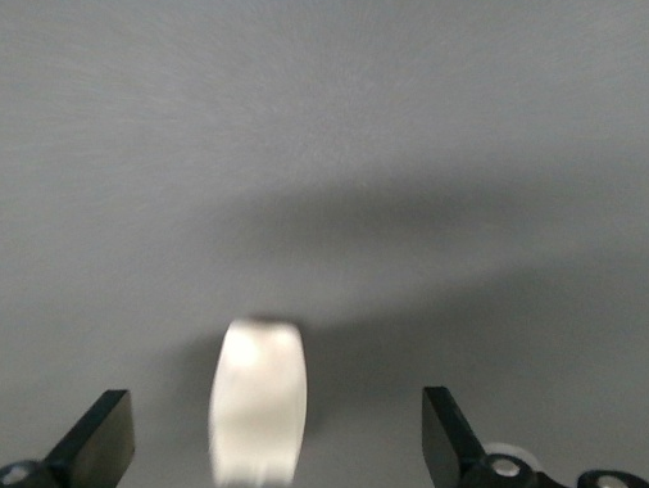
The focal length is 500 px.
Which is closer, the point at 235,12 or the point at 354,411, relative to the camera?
the point at 235,12

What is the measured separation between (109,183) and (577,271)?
200 millimetres

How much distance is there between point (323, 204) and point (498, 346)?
0.326ft

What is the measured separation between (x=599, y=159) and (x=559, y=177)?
18mm

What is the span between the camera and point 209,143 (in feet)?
0.643

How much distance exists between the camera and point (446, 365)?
0.723 ft

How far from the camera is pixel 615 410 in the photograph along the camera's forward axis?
0.231 m

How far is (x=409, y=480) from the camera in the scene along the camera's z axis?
9.04 inches

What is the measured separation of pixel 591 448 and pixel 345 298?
0.449 ft

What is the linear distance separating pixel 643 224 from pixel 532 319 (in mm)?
62

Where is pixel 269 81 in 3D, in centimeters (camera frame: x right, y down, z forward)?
(-2.2, -6.4, 19.4)

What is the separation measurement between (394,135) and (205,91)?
7.7 centimetres

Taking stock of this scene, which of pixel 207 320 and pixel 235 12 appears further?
pixel 207 320

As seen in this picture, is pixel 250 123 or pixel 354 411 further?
pixel 354 411

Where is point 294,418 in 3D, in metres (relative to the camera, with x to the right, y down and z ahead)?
(-0.012, 0.068, 0.197)

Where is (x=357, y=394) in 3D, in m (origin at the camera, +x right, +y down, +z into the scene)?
(0.014, 0.066, 0.220)

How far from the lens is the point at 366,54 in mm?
195

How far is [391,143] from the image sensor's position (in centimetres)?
20.1

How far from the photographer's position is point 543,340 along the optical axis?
22.2cm

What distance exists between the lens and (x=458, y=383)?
0.730ft

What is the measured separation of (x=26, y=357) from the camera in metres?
0.206
